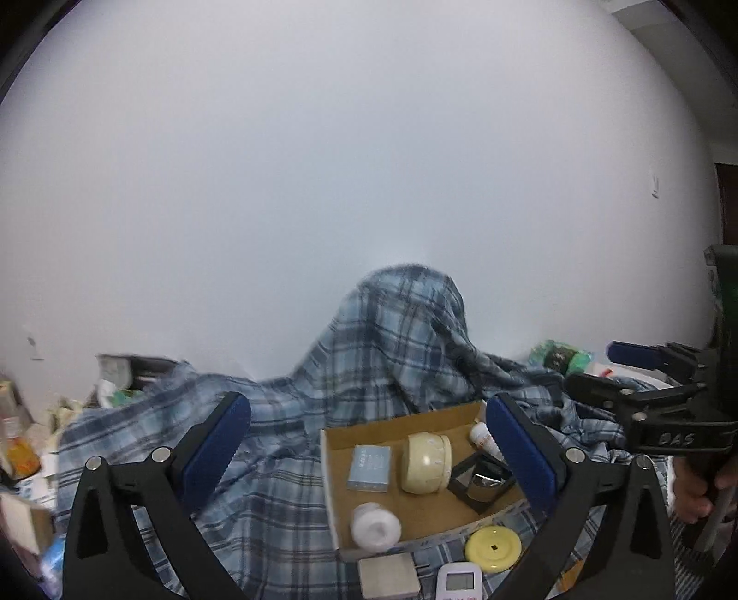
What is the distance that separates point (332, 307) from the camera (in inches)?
19.03

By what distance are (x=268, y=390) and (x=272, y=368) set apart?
3.45 inches

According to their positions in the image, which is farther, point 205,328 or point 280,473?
point 205,328

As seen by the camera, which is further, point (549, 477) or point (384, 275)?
point (384, 275)

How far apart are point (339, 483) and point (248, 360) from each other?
279mm

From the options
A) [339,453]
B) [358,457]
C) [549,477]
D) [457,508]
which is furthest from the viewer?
[339,453]

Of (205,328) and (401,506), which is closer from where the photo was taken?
(401,506)

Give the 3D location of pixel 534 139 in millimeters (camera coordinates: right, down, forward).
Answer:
(366, -381, 463)

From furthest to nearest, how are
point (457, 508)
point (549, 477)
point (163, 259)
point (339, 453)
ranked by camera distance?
1. point (163, 259)
2. point (339, 453)
3. point (457, 508)
4. point (549, 477)

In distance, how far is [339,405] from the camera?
0.352 meters

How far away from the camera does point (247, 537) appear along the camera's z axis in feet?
0.617

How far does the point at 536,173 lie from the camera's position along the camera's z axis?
0.487 meters

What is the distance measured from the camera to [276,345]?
48.0cm

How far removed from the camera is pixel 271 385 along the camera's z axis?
430 millimetres

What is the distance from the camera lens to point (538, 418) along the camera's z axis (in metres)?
0.357

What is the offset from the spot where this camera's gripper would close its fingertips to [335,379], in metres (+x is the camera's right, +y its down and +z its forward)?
(-0.040, 0.047, 0.204)

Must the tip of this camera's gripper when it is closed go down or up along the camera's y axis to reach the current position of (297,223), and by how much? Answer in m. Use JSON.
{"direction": "up", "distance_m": 0.179}

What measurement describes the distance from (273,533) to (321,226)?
434mm

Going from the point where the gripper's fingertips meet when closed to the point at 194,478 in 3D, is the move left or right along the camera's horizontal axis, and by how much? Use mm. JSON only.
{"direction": "left", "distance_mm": 50}

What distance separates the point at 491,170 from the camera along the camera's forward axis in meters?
0.469

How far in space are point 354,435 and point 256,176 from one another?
16.67 inches

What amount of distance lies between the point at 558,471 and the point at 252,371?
506mm

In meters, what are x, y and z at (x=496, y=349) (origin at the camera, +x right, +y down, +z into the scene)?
(0.280, 0.083, 0.578)

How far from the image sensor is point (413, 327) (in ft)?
1.179

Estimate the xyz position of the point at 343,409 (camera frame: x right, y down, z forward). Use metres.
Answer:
(-0.033, 0.127, 0.355)

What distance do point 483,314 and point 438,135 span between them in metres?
0.359

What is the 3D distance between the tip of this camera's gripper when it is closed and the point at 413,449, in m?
0.185
